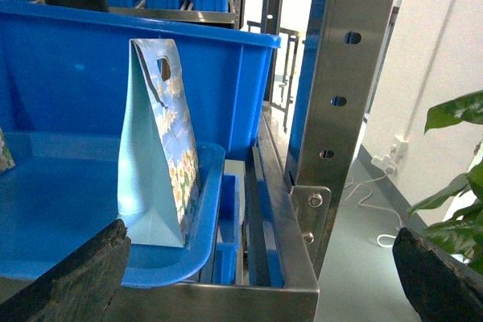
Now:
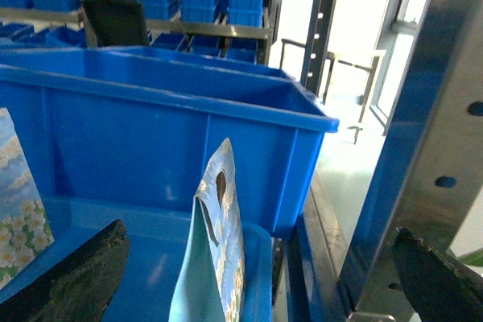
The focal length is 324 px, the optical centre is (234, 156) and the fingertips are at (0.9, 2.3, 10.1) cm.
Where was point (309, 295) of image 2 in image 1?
[258, 179]
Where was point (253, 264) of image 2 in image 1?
[207, 168]
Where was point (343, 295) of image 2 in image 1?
[286, 180]
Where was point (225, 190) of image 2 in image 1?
[170, 77]
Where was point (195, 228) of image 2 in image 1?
[132, 73]
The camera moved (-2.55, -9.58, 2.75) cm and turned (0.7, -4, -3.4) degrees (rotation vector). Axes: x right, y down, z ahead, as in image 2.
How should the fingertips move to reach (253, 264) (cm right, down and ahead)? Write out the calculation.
In image 1: (207, 168)
Lens distortion: small
Corrected for the turn = (207, 168) rotated by (-0.7, 4, 3.4) degrees = (229, 171)
Parallax in y = 171 - 264 = -93 px
Pixels from centre = 171 - 156 = 15 px
Depth = (focal length · move down - pixels from centre · move ahead) / parallax = (324 · (-9.58) - 15 · 2.75) / (-93) = (-3103.92 - 41.25) / (-93) = -3145.17 / (-93) = 33.8 cm
Right of the camera = (x - centre x) · depth / focal length = (253 - 234) · 33.8 / 324 = 2.0 cm
Down from the camera = (y - centre y) · depth / focal length = (264 - 156) · 33.8 / 324 = 11.3 cm
From the fingertips = (right, down, depth) - fingertips = (2.0, 11.3, 33.8) - (0.9, 2.3, 10.1) = (1.1, 9.0, 23.7) cm
Would closing now pinch that exact spot? no
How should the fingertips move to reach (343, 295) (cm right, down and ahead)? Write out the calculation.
In image 1: (286, 180)
Lens distortion: small
Corrected for the turn = (286, 180) rotated by (-0.7, 4, 3.4) degrees = (308, 188)
Parallax in y = 188 - 295 = -107 px
Pixels from centre = 188 - 156 = 32 px
Depth = (focal length · move down - pixels from centre · move ahead) / parallax = (324 · (-9.58) - 32 · 2.75) / (-107) = (-3103.92 - 88) / (-107) = -3191.92 / (-107) = 29.8 cm
Right of the camera = (x - centre x) · depth / focal length = (343 - 234) · 29.8 / 324 = 10.0 cm
Down from the camera = (y - centre y) · depth / focal length = (295 - 156) · 29.8 / 324 = 12.8 cm
From the fingertips = (right, down, depth) - fingertips = (10.0, 12.8, 29.8) - (0.9, 2.3, 10.1) = (9.1, 10.5, 19.7) cm
Would closing now pinch that exact spot? no
